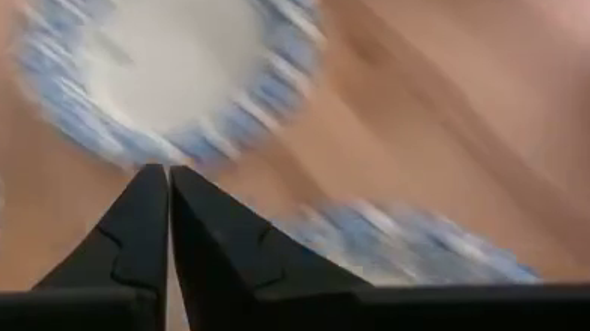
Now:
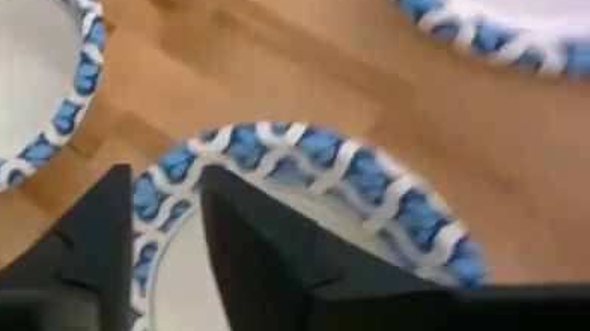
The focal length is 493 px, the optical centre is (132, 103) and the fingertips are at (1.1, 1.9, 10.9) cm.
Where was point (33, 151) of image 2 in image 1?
[182, 138]
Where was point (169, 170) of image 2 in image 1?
[340, 229]
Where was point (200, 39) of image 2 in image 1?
[387, 102]
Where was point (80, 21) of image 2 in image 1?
[271, 30]
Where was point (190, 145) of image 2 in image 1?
[364, 209]
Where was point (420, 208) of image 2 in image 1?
out of view
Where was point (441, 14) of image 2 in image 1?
out of view
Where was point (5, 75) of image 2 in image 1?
[170, 55]
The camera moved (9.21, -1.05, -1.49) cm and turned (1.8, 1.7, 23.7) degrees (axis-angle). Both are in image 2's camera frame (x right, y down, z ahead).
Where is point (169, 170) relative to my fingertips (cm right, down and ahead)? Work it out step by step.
Match in image 1: (340, 229)
Lens distortion: small
With the camera's turn undone = (340, 229) rotated by (-1.8, -1.7, -23.7) degrees = (360, 152)
Parallax in x = 360 - 169 = 191 px
Pixels from centre = 360 - 132 = 228 px
Depth = (focal length * move right - pixels from centre * move ahead) / parallax = (493 * 9.21 - 228 * (-1.49)) / 191 = (4540.53 - (-339.72)) / 191 = 4880.25 / 191 = 25.6 cm
Right of the camera = (x - centre x) * depth / focal length = (169 - 132) * 25.6 / 493 = 1.9 cm
Down from the camera = (y - centre y) * depth / focal length = (170 - 103) * 25.6 / 493 = 3.5 cm
Offset = (right, down, depth) - fingertips = (1.9, 3.5, 25.6) - (1.1, 1.9, 10.9) = (0.8, 1.6, 14.7) cm
Between the fingers? no
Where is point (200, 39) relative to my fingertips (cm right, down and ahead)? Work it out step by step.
Match in image 1: (387, 102)
Lens distortion: small
With the camera's turn undone = (387, 102) rotated by (-1.8, -1.7, -23.7) degrees = (350, 19)
Parallax in x = 350 - 200 = 150 px
Pixels from centre = 350 - 132 = 218 px
Depth = (focal length * move right - pixels from centre * move ahead) / parallax = (493 * 9.21 - 218 * (-1.49)) / 150 = (4540.53 - (-324.82)) / 150 = 4865.35 / 150 = 32.4 cm
Right of the camera = (x - centre x) * depth / focal length = (200 - 132) * 32.4 / 493 = 4.5 cm
Down from the camera = (y - centre y) * depth / focal length = (39 - 103) * 32.4 / 493 = -4.2 cm
Offset = (right, down, depth) - fingertips = (4.5, -4.2, 32.4) - (1.1, 1.9, 10.9) = (3.4, -6.1, 21.5) cm
Between the fingers? no
